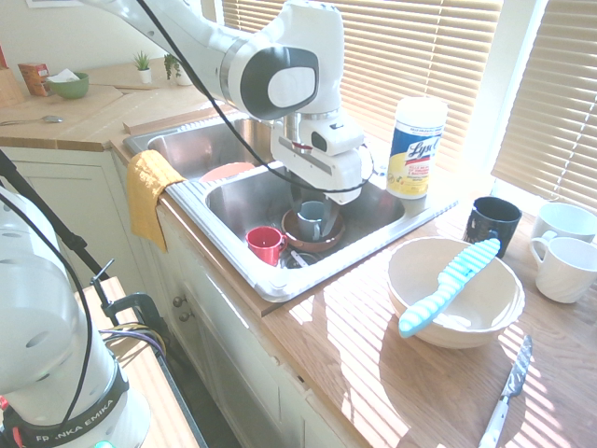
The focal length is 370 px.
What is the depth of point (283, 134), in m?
0.607
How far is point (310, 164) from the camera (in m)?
0.571
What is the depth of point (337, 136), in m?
0.500
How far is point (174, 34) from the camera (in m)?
0.441
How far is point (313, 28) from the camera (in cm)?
43.9
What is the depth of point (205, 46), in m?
0.467
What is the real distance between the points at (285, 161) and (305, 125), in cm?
12.9
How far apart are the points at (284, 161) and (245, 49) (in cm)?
23.7
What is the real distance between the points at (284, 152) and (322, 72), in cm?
17.8
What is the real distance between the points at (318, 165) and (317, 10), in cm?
20.5
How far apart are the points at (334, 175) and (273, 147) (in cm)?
17.1
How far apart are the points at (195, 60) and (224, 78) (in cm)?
6.8
